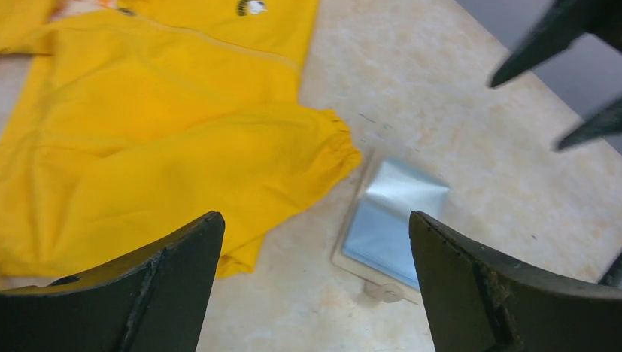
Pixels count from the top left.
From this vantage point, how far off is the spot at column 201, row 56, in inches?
15.4 in.
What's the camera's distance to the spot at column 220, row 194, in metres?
0.284 m.
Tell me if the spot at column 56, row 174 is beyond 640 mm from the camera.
No.
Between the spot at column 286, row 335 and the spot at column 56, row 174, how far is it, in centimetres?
23.7 cm.
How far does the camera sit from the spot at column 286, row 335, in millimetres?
290 mm.
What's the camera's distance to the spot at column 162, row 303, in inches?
3.6 in.
